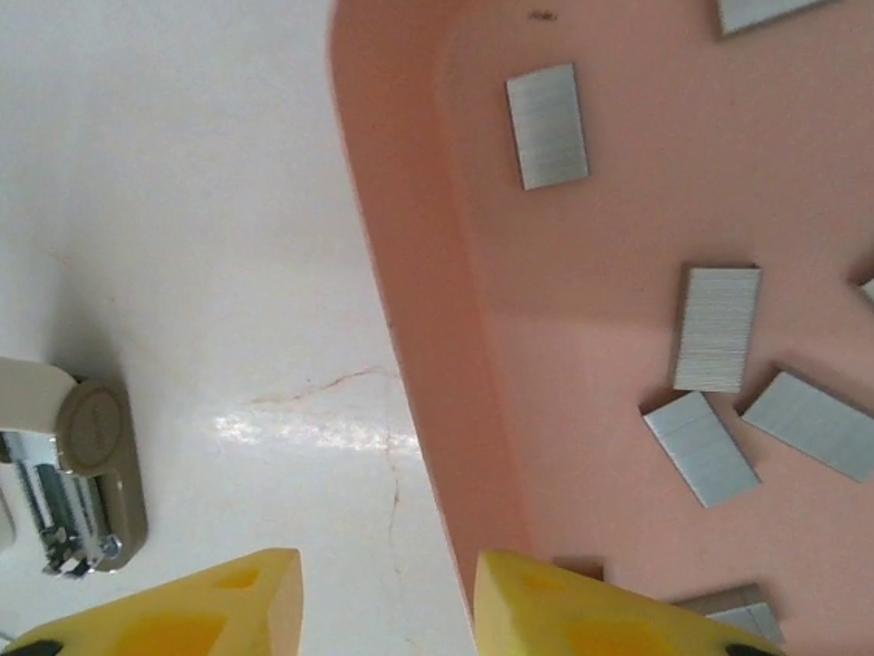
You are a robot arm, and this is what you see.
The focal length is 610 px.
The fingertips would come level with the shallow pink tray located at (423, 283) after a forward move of 0.03 m.
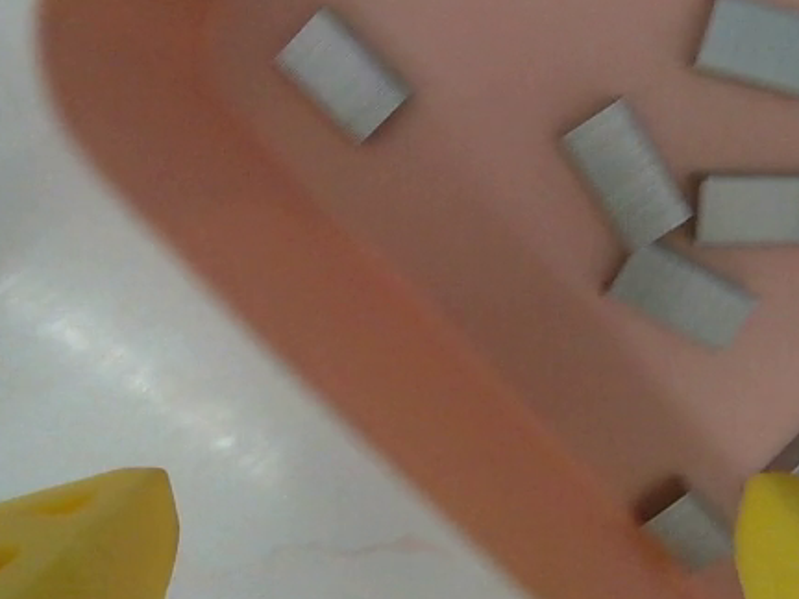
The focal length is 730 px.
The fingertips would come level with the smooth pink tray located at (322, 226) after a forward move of 0.05 m.
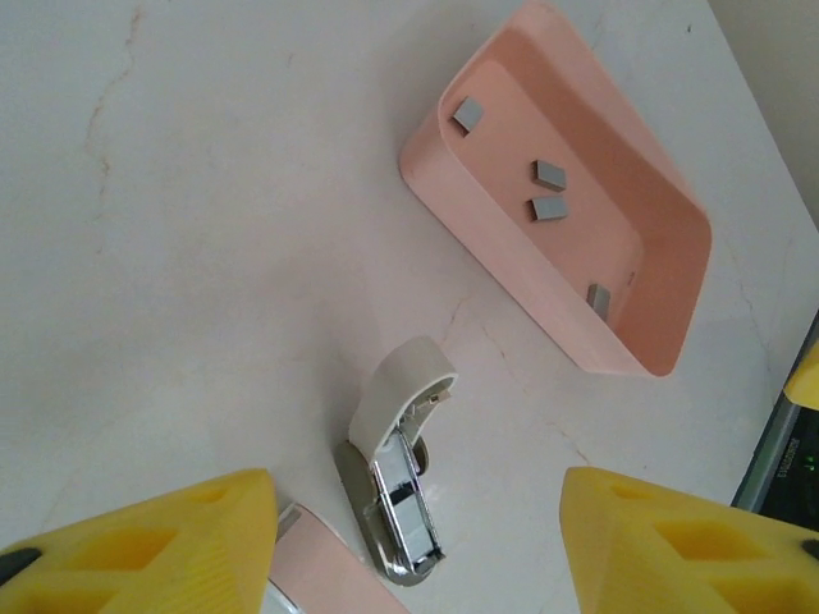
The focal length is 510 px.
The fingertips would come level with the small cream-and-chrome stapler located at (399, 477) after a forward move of 0.08 m.
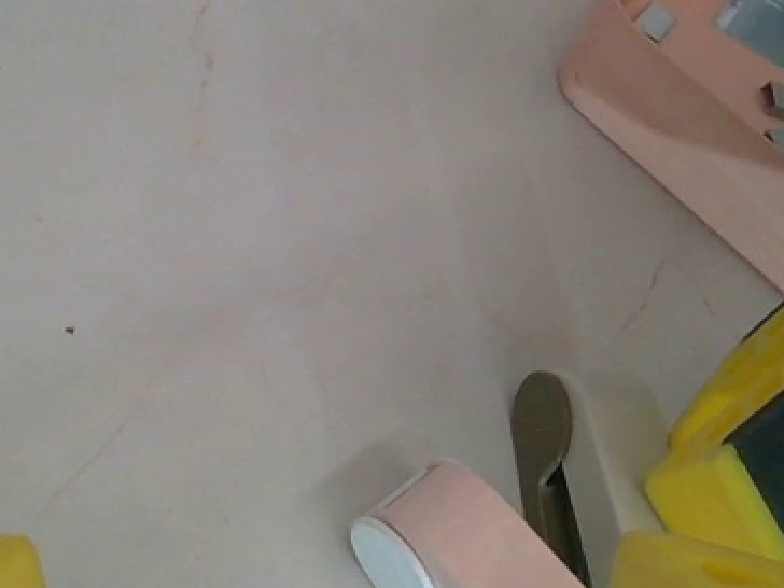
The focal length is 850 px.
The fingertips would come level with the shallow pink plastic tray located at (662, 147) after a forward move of 0.20 m.
